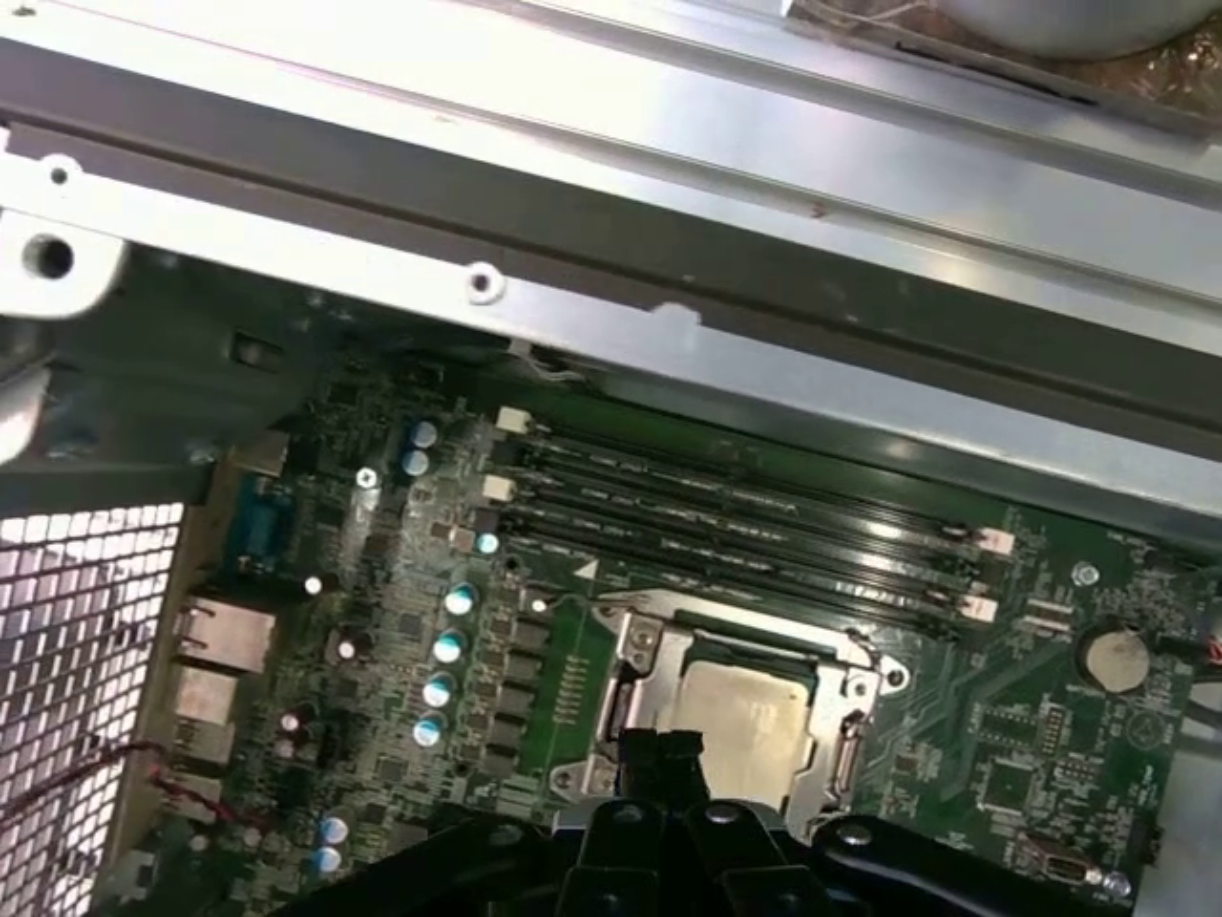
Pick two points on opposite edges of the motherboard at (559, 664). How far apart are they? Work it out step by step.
Actual size: about 30.7 cm
Edges: (182, 625), (1179, 729)
Apparent size = sqrt((1179 - 182)^2 + (729 - 625)^2) = 1002 px
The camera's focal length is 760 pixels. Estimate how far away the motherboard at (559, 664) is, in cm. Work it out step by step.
Distance from the camera = focal length * actual size / apparent size = 760 * 30.7 / 1002 = 23.3 cm
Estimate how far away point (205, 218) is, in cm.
8.7
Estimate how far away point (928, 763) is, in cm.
24.1
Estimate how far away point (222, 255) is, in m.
0.087
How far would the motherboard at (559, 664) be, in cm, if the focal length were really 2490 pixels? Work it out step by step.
Distance from the camera = focal length * actual size / apparent size = 2490 * 30.7 / 1002 = 76.3 cm
